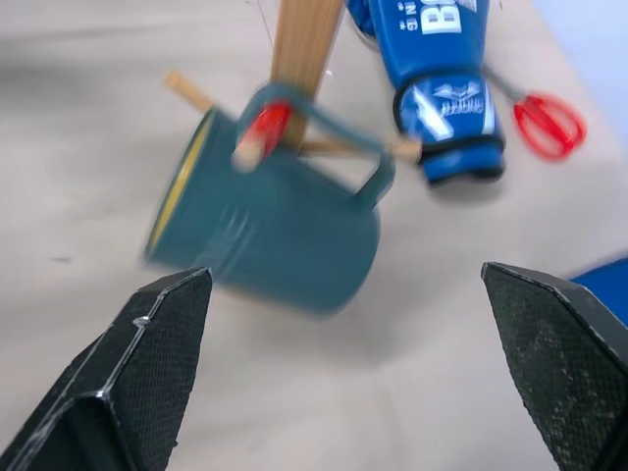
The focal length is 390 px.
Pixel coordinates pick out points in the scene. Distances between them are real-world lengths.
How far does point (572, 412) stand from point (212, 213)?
13.4cm

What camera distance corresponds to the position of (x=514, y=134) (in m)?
0.39

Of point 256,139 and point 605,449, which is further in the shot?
point 256,139

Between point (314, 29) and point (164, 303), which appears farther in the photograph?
point (314, 29)

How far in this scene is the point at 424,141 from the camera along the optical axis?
0.33 metres

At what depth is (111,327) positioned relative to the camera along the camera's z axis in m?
0.07

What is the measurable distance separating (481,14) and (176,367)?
0.39 meters

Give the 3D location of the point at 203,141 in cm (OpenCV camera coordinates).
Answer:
(-4.4, -3.9, 16.0)

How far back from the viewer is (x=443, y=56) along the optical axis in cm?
32.5

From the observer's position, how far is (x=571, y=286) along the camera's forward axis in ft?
0.24

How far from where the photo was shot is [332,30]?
0.516ft

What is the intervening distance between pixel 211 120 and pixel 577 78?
45.3cm

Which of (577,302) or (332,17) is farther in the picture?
(332,17)

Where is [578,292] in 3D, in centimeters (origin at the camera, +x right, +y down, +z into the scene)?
(5.1, 1.1, 7.2)

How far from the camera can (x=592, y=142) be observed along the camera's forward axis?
0.40 m

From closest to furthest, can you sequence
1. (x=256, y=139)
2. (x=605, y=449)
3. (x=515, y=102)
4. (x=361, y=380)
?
1. (x=605, y=449)
2. (x=256, y=139)
3. (x=361, y=380)
4. (x=515, y=102)

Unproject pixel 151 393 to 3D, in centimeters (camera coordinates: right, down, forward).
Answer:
(-2.7, 2.8, 6.7)

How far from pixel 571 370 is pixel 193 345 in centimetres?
7.5

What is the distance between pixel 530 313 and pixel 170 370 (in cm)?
7.3

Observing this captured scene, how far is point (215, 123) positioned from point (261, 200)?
3.9 cm

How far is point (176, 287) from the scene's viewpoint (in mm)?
80

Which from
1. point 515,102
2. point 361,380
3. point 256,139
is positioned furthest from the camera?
point 515,102

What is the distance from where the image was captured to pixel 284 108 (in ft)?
0.51
